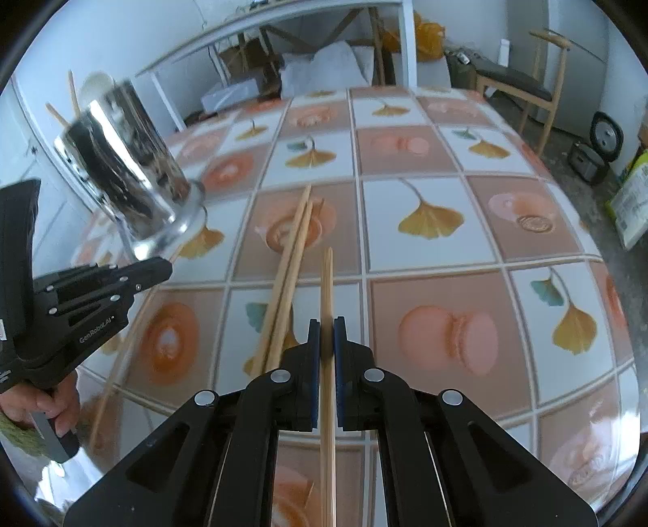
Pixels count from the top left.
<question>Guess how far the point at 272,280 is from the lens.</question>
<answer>about 16.7 centimetres</answer>
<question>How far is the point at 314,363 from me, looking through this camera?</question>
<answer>about 8.3 centimetres</answer>
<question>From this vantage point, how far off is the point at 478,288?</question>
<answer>about 13.8 centimetres</answer>
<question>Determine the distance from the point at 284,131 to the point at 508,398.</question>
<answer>about 35.1 centimetres</answer>
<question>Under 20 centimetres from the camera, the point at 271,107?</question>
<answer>no</answer>
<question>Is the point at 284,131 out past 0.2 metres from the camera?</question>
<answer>yes</answer>
